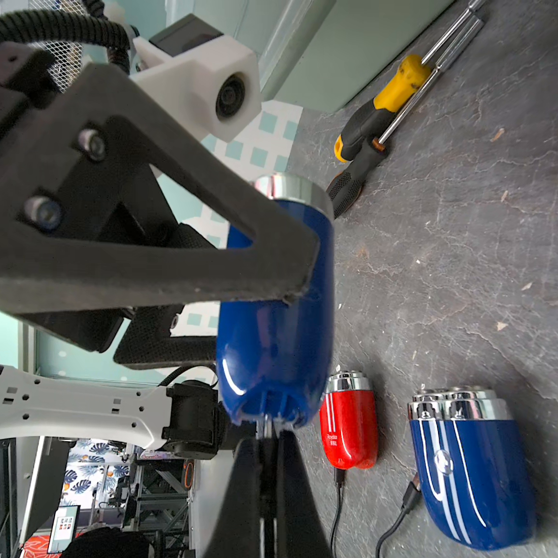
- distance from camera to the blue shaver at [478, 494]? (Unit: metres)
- 0.157 m
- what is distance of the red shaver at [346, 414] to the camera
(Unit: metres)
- 0.261 m
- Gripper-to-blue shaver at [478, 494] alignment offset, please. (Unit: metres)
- right 0.104 m; down 0.069 m
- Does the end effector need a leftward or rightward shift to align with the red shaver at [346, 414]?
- right
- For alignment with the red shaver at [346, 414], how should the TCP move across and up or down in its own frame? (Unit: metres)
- right 0.065 m; down 0.118 m
